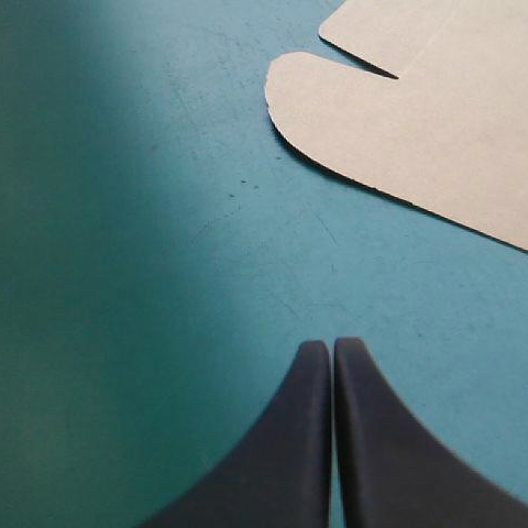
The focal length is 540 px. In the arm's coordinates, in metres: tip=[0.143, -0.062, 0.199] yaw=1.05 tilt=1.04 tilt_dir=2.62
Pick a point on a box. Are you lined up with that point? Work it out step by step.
Box: pixel (527, 133)
Spot straight below the gripper: (331, 517)
Gap right in the picture ~ 0.128 m
Gap up in the picture ~ 0.211 m
Picture right, in the arm's axes = (cos(yaw), sin(yaw)) = (cos(1.05), sin(1.05)) = (0.498, 0.867)
Picture up, in the arm's axes = (-sin(yaw), cos(yaw)) = (-0.867, 0.498)
Move = gap right * picture right + gap up * picture up = 0.128 * (0.498, 0.867) + 0.211 * (-0.867, 0.498) = (-0.119, 0.216) m
Goal = tip + move = (0.143, -0.062) + (-0.119, 0.216) = (0.024, 0.154) m
Distance to move = sqrt((-0.119)**2 + 0.216**2) = 0.247 m
Lined up (within 0.02 m)? 0.247 >= 0.02, so no
